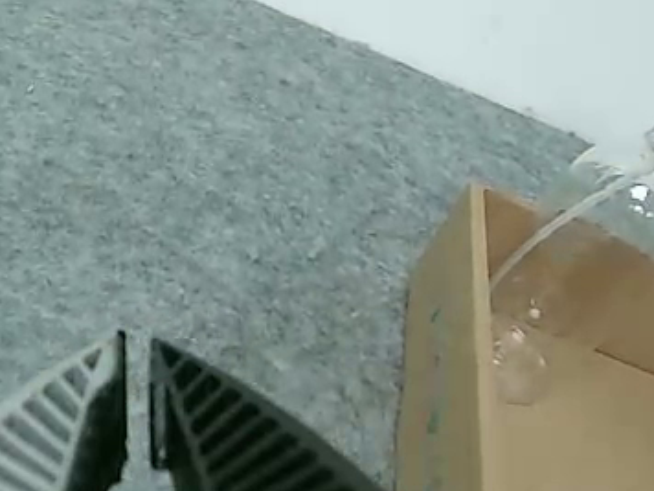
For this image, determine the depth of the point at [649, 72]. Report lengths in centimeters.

43.3 cm

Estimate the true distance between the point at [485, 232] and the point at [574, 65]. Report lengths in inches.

7.2 in

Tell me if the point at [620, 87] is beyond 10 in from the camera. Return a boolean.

true

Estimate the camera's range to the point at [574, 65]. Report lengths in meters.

0.436 m

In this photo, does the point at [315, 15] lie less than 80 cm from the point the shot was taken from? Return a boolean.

true

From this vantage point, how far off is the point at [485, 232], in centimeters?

28.9 cm

